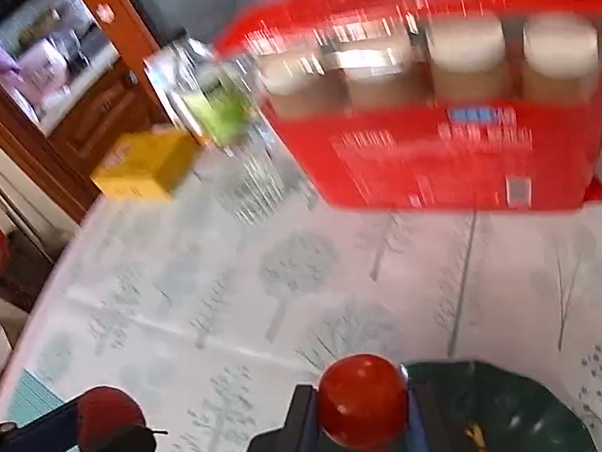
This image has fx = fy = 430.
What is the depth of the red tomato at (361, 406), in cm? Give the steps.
Actual size ≈ 2.8 cm
Opposite edges: (361, 355), (361, 450)
Size in pixels = 450 − 355 = 95 px
Depth = focal length × actual size / size in pixels = 430 × 2.8 / 95 = 12.7 cm
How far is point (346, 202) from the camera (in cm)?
44.3
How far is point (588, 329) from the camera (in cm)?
31.8
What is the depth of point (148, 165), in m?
0.559
